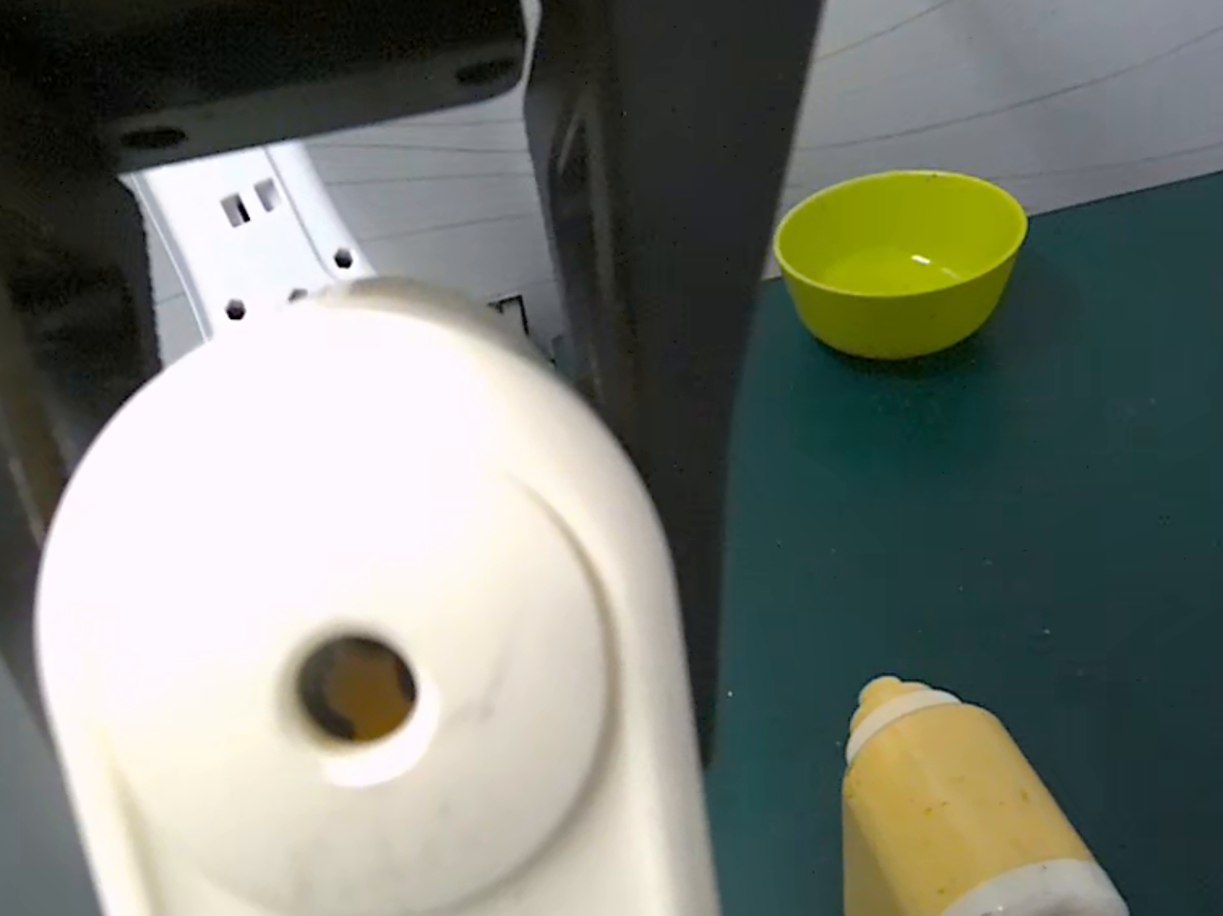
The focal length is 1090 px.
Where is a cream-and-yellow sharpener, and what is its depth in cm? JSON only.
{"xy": [351, 610], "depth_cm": 7.1}
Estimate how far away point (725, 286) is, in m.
0.09
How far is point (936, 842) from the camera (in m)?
0.27
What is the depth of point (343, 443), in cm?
7.1
